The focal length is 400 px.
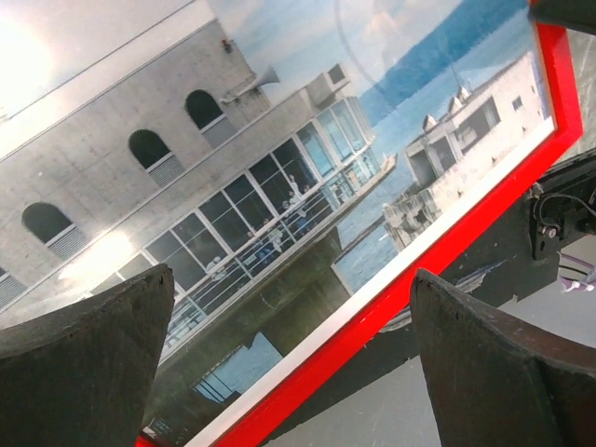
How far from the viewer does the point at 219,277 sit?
9.66 inches

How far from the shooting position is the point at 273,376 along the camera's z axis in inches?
11.11

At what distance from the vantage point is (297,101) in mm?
238

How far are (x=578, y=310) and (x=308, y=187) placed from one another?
433 millimetres

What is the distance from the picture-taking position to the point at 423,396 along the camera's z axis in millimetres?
389

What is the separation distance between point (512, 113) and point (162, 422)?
340mm

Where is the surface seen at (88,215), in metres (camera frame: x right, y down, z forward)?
(-0.108, -0.004, 0.208)

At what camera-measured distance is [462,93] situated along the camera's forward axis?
287mm

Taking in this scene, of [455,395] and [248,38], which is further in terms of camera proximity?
[248,38]

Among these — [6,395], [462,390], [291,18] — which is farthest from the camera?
[291,18]

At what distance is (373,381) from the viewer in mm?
352

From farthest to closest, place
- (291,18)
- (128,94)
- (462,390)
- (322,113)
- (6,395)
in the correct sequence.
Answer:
(322,113), (291,18), (128,94), (462,390), (6,395)

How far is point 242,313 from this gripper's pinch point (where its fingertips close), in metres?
0.122

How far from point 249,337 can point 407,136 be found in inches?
6.86

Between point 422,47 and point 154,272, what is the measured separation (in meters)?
0.226

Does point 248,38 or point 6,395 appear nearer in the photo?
point 6,395

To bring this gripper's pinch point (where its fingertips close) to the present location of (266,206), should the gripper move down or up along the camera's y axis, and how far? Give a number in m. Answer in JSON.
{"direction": "up", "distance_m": 0.029}

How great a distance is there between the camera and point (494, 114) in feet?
1.002

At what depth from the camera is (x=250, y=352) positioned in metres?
0.270

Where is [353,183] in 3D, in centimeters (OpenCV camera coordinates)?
(3.7, -2.6, 26.9)

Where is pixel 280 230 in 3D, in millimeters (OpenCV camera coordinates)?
(-11, 4, 256)

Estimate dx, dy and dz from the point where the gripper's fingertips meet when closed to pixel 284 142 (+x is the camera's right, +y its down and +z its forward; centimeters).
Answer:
(-0.6, -6.6, 9.2)

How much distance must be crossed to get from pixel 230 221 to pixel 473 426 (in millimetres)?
175

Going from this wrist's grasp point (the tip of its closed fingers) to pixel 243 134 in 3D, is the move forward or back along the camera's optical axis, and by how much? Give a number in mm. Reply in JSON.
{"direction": "forward", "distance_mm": 81}

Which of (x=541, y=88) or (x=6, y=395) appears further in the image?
(x=541, y=88)

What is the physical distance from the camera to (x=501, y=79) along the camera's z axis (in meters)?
0.300

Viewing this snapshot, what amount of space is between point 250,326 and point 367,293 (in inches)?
3.60
